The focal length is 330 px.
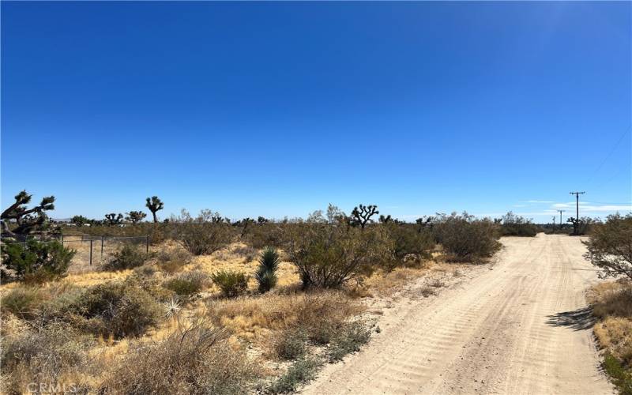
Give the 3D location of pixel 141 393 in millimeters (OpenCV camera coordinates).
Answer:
(-2218, 2489, 4238)

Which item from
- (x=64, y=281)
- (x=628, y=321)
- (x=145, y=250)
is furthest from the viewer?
(x=145, y=250)

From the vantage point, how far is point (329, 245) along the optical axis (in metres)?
12.1

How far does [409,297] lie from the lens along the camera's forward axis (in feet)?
37.5

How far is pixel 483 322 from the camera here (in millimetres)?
8367

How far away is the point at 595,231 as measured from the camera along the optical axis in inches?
436

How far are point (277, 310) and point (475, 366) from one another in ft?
14.8

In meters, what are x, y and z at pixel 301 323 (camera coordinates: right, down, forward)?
(-0.34, 2.91, 7.68)

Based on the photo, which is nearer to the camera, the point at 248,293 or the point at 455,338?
the point at 455,338

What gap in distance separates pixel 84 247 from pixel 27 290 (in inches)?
785

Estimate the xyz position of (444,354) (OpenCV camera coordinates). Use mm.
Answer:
(2443, 2985, 6336)

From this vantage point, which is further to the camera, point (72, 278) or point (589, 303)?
point (72, 278)

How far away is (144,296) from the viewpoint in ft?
25.4

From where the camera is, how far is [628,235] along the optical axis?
31.6 feet

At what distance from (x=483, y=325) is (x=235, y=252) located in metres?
18.2

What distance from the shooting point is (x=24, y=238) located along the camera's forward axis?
16.2 metres

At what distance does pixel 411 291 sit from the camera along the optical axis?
40.5 feet

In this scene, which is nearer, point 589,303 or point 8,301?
point 8,301

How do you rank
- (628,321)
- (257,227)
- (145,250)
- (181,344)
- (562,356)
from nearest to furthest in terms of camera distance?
(181,344), (562,356), (628,321), (145,250), (257,227)

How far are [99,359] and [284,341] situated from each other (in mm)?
3059

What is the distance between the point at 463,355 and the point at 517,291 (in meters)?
7.87

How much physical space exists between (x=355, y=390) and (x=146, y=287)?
6841 mm

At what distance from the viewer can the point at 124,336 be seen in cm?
708
